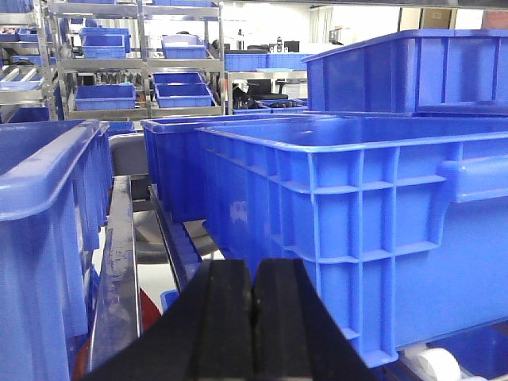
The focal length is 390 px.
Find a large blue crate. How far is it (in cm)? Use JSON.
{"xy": [401, 71], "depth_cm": 80.6}
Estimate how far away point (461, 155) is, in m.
0.266
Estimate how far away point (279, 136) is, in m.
0.672
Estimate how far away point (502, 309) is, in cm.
31.7
